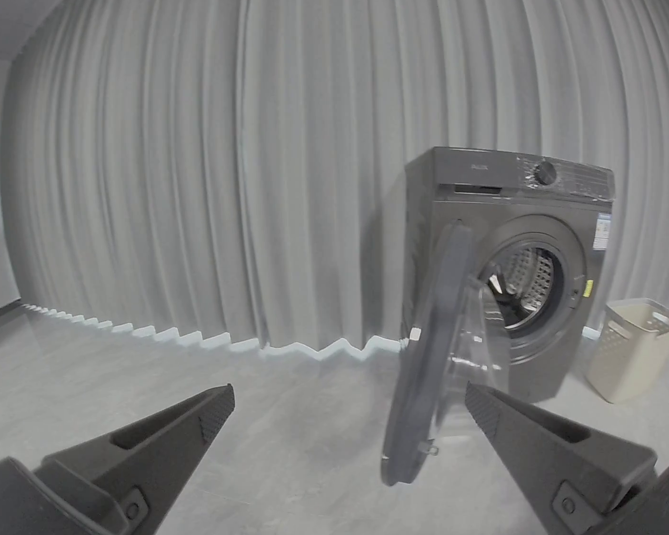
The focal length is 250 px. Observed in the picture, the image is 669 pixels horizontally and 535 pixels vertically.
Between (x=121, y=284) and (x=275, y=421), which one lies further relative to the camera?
(x=121, y=284)

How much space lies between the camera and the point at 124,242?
1.119 m

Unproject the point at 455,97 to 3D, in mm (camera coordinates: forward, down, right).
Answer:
(789, -675, 476)

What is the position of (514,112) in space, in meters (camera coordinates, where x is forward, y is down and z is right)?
(0.765, -0.643, 0.738)

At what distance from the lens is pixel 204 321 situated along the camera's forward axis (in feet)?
3.925

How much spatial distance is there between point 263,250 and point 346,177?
1.495ft

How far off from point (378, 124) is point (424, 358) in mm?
949

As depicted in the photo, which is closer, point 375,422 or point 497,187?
point 497,187

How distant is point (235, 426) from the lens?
2.452 feet

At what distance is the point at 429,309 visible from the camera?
23.2cm

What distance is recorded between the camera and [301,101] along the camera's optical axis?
813 millimetres

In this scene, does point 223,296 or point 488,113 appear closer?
point 488,113

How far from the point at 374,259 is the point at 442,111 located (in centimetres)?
67.5

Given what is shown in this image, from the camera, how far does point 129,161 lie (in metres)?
0.979

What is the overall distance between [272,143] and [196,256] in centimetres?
62.9

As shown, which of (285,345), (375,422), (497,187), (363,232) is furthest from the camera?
(285,345)

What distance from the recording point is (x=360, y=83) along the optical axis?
31.28 inches

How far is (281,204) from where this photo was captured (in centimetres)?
98.8

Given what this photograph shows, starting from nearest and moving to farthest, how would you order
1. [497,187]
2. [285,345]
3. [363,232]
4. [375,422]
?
[497,187], [375,422], [363,232], [285,345]

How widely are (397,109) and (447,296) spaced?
0.894m

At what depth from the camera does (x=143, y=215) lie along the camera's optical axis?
1.068m

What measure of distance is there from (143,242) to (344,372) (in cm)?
120.2

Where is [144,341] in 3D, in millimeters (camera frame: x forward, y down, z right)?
(1243, 443, -1141)
